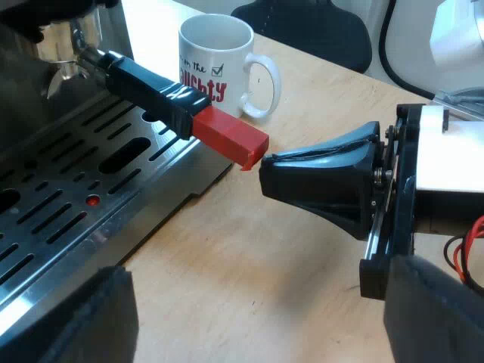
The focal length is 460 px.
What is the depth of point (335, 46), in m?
1.055
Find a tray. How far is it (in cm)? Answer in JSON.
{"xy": [68, 220], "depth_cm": 34.5}
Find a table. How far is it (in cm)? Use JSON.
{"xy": [249, 249], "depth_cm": 41.3}
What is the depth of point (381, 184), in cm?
24.2
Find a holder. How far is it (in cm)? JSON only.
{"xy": [76, 54], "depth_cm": 31.7}
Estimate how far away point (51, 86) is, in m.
0.346
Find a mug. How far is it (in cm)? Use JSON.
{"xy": [219, 60], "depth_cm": 47.2}
